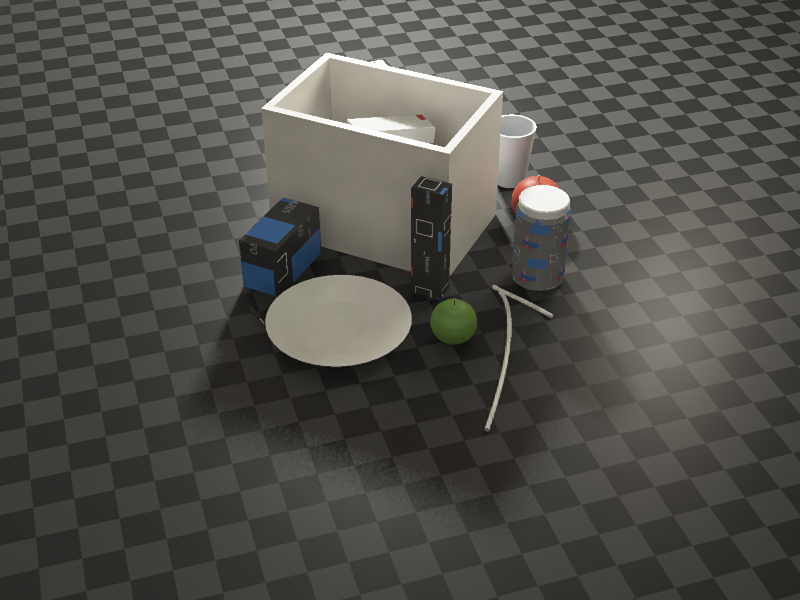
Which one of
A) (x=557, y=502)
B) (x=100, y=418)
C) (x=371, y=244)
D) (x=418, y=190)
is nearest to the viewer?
(x=557, y=502)

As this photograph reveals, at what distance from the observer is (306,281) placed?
1.735 m

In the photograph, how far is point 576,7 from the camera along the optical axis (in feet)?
8.324

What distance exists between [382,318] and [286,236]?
18.4cm

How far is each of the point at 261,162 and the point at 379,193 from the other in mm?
381

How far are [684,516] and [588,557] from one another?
136 mm

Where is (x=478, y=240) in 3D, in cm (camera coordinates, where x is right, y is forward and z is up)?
(12.3, 185.2, 9.3)

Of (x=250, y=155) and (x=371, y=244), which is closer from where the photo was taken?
(x=371, y=244)

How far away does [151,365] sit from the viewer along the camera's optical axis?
161.8 cm

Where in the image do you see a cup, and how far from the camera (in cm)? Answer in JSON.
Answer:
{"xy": [515, 149], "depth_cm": 191.6}

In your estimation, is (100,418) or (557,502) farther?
(100,418)

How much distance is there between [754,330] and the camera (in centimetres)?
167.6

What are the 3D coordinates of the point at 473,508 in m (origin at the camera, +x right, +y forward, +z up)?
(0.087, 1.412, -0.248)

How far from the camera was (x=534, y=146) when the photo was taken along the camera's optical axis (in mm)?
2078

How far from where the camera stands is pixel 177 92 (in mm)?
2237

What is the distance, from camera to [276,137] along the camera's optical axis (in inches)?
69.05

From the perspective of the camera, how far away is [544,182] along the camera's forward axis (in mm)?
1848

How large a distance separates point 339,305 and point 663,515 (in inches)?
22.19
